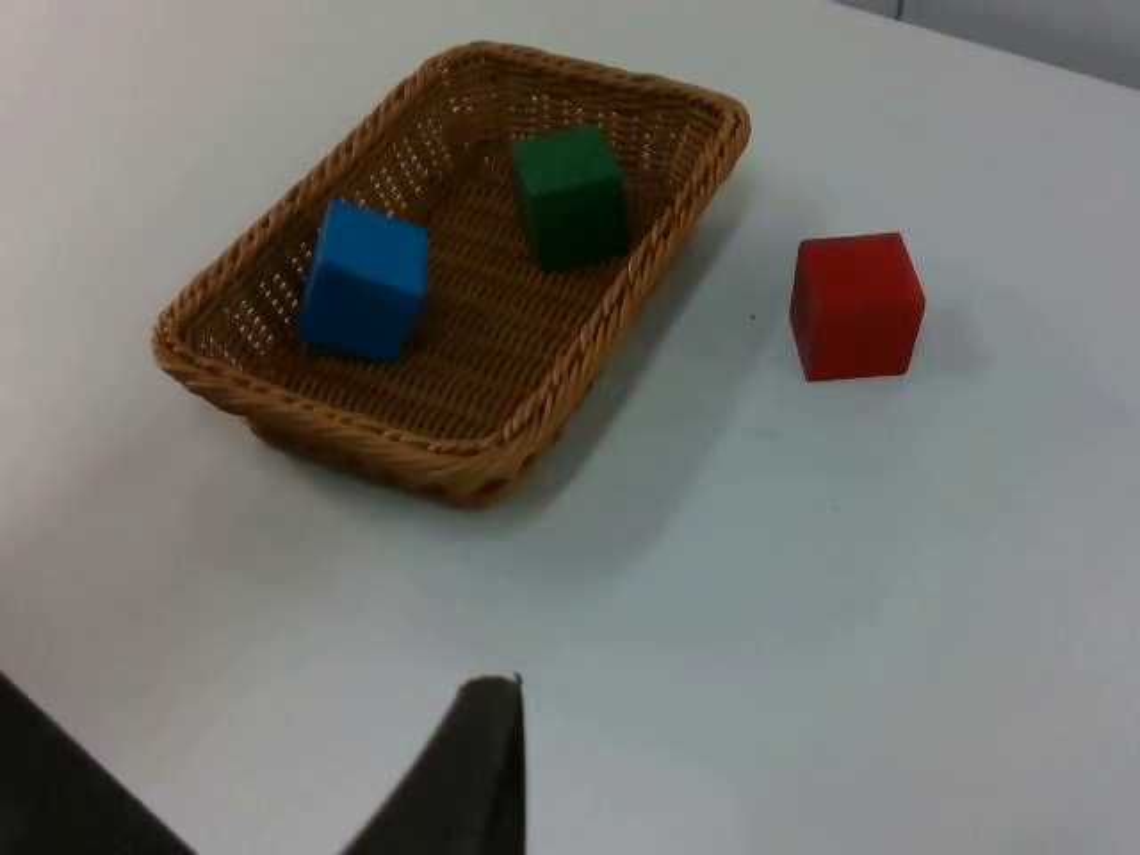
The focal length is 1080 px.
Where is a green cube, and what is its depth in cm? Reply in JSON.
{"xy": [567, 173], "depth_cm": 55.5}
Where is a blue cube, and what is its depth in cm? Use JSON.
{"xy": [362, 303], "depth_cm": 51.4}
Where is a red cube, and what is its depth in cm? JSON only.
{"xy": [857, 293], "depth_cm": 50.2}
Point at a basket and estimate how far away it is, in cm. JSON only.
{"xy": [449, 423], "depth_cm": 51.7}
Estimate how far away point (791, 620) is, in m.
0.449
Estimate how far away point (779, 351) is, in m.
0.551
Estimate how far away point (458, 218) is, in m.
0.621
